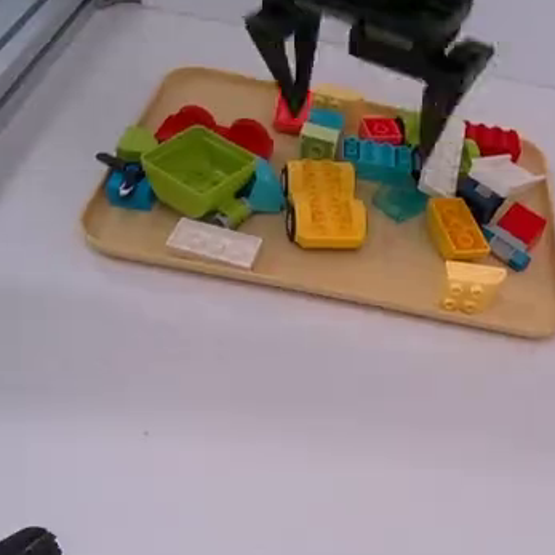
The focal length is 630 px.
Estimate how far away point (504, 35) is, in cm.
71.5
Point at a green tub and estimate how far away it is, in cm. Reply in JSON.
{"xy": [194, 171], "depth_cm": 49.6}
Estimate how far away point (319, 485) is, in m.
0.376
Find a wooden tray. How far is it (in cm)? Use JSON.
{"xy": [328, 288], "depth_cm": 46.4}
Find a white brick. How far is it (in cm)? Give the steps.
Position in the image: (215, 243)
Endpoints: (171, 232), (256, 254)
Apparent size = √((256 - 171)² + (254 - 232)²) = 88 px
Actual size ≈ 6.5 cm
Distance = focal length · actual size / apparent size = 630 · 6.5 / 88 = 46.5 cm
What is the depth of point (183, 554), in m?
0.337
